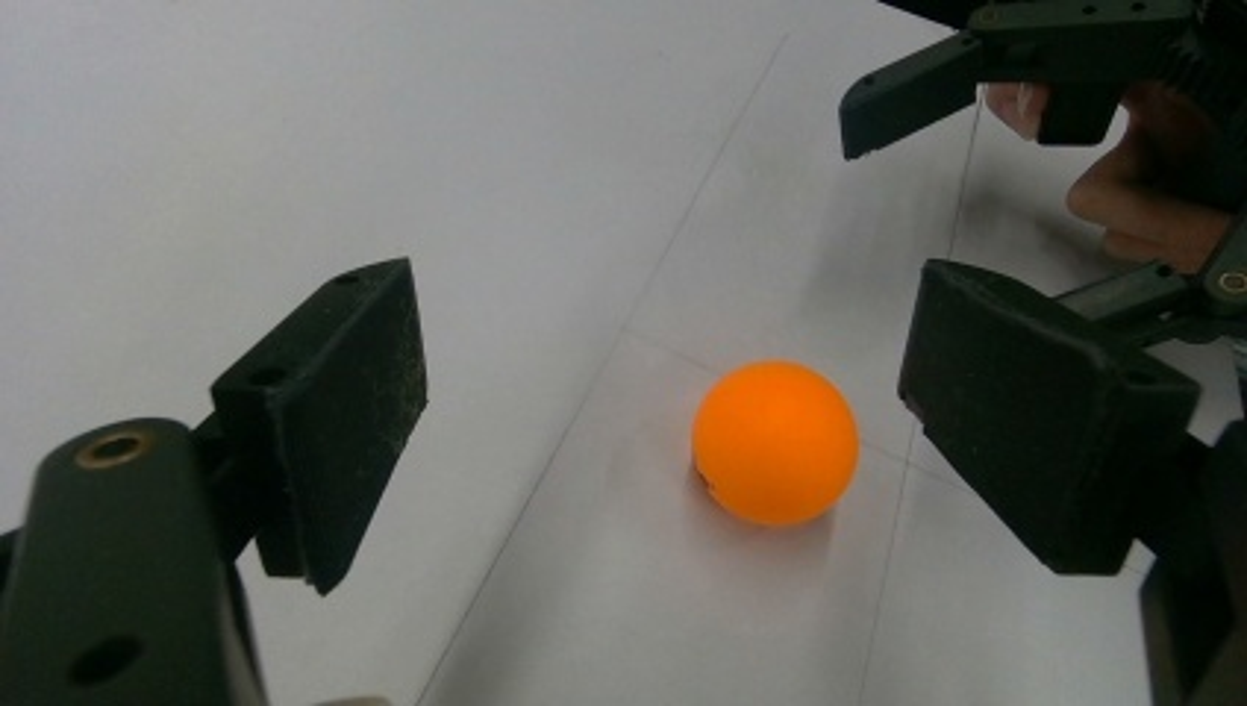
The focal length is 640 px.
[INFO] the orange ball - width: 3.8 centimetres
